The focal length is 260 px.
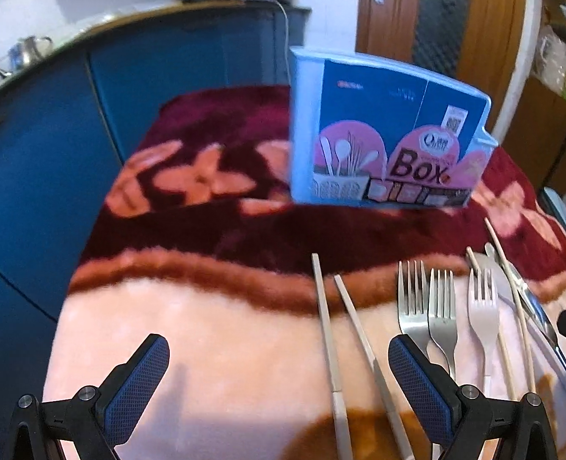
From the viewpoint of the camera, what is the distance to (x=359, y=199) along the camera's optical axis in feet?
0.678

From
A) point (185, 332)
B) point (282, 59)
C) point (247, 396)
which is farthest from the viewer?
point (282, 59)

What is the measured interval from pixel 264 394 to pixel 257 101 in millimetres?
382

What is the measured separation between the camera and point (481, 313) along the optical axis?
0.447 ft

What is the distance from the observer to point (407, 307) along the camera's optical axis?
5.80 inches

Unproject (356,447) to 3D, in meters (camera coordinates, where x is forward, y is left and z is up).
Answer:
(0.094, -0.038, -0.109)

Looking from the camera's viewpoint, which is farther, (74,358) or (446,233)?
(446,233)

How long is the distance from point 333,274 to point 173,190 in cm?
17.6

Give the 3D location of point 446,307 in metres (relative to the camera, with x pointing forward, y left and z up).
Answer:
(0.145, -0.111, -0.049)

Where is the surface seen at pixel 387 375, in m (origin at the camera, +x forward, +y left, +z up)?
(0.121, -0.059, -0.079)

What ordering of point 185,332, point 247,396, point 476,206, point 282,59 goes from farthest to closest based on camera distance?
point 282,59, point 476,206, point 185,332, point 247,396

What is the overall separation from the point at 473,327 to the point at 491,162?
0.949 feet

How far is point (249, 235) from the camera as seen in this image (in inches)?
7.31

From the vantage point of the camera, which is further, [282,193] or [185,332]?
[282,193]

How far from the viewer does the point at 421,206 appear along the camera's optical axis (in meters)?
0.211

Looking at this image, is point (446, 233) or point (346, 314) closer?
point (346, 314)

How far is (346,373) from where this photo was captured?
123 millimetres

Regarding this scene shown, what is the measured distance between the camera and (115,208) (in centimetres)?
23.4

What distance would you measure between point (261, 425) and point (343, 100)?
0.629 feet

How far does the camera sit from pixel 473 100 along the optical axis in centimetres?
13.1

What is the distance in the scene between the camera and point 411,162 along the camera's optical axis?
0.176 metres

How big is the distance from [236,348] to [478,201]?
30.7 cm

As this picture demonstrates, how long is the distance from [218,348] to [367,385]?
0.086 m
